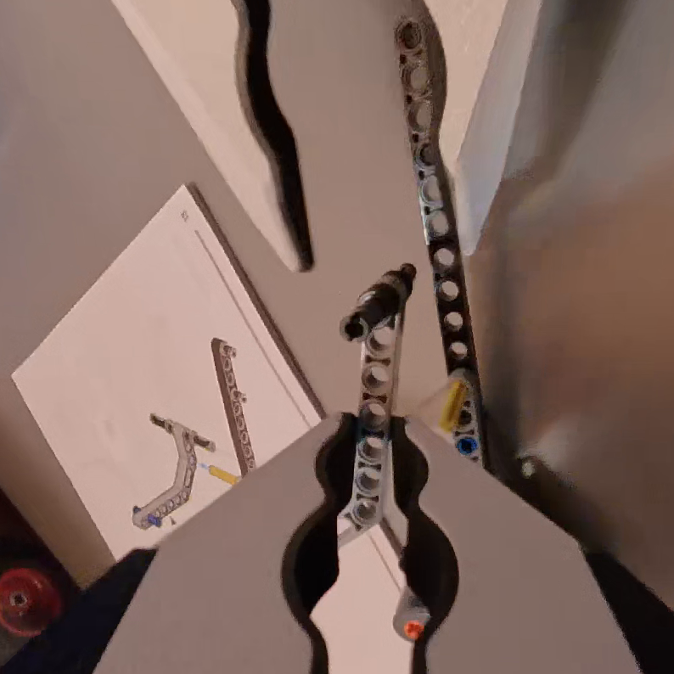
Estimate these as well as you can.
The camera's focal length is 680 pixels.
(1) Between pixel (x=75, y=463) and the yellow pin seen at (x=456, y=399), which is nearer the lens?
Solution: the yellow pin seen at (x=456, y=399)
(2) Between the table seen at (x=48, y=209) and the black pin seen at (x=379, y=293), which is nearer the lens?
Solution: the black pin
(3) Between the instruction sheet seen at (x=154, y=385) and pixel (x=164, y=42), which is nearer the lens?
Solution: pixel (x=164, y=42)
(4) Between pixel (x=607, y=485) and pixel (x=267, y=103), which is nearer the lens?
Solution: pixel (x=267, y=103)
(5) Between pixel (x=61, y=198) and pixel (x=423, y=335), which is nearer the lens?
Solution: pixel (x=423, y=335)
(6) Tell me the distance from the camera to pixel (x=419, y=310). Report lengths in m.
Solution: about 0.212 m
